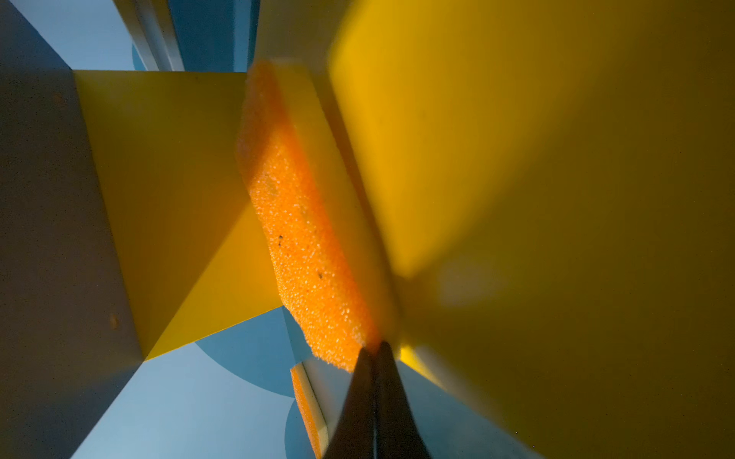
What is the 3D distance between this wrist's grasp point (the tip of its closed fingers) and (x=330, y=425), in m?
0.339

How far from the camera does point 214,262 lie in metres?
0.202

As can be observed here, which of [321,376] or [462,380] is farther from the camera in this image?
[321,376]

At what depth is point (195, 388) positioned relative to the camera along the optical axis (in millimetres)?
520

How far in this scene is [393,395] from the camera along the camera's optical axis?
0.068m

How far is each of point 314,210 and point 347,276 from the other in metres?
0.024

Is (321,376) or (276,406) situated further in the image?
(276,406)

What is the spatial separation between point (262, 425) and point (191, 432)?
0.133 meters

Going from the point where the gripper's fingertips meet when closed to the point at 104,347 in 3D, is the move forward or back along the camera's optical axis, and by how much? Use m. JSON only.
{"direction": "forward", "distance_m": 0.047}

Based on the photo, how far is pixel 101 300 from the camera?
14.7cm

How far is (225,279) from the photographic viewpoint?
20.4cm

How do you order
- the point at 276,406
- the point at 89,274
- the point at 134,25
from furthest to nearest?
the point at 276,406 > the point at 134,25 > the point at 89,274

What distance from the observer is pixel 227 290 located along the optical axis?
20.4cm

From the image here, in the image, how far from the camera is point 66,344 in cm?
11.5

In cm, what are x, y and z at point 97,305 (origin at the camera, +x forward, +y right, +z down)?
(14.3, -15.1, 4.9)

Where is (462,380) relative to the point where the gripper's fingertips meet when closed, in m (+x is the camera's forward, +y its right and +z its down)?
(-0.009, 0.032, 0.002)

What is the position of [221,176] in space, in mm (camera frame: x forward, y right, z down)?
(209, -119, -27)

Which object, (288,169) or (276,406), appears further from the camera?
(276,406)

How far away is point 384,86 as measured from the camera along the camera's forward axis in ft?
0.234

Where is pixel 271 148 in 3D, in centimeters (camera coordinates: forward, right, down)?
(9.9, -3.7, -2.3)

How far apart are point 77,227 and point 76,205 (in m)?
0.013

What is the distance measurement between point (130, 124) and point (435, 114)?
229mm

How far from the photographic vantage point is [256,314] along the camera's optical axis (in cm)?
21.4

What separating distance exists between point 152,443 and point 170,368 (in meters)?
0.123

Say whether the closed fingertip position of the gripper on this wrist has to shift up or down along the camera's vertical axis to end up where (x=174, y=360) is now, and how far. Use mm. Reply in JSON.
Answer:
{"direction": "down", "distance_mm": 224}

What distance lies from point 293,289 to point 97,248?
4.93 inches

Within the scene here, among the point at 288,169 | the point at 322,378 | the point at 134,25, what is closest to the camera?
the point at 288,169
